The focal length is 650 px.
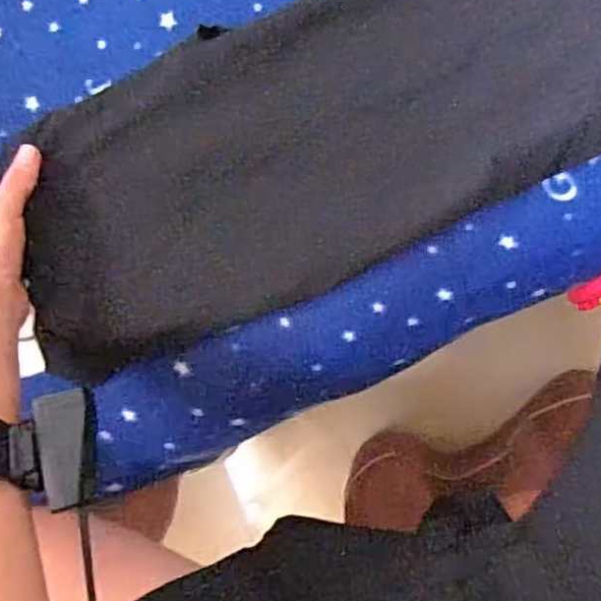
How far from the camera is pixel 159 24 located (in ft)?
1.742

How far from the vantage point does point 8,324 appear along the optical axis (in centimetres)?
44.1

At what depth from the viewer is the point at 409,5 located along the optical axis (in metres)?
0.467

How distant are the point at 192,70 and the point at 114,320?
20.0cm

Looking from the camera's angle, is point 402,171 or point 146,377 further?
point 146,377

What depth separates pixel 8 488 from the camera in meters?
0.385

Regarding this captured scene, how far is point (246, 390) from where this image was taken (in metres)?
0.526

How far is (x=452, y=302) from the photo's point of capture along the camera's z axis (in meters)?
0.497

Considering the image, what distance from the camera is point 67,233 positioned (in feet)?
1.642

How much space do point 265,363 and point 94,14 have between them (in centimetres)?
32.7

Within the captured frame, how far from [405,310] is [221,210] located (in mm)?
161

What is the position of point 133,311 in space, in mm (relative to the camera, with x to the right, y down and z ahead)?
(-127, 7, 509)

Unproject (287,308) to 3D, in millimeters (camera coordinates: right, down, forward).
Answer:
(-9, 5, 500)

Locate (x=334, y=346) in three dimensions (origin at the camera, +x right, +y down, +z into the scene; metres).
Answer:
(0.028, 0.035, 0.504)

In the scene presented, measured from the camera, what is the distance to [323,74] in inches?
18.84

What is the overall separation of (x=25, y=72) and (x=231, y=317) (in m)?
0.277

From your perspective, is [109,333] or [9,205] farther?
[109,333]

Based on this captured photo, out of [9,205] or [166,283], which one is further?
[166,283]

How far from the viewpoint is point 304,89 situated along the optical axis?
48.0 cm

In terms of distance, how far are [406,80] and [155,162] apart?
20.0 cm

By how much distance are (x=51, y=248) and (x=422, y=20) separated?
1.068 ft
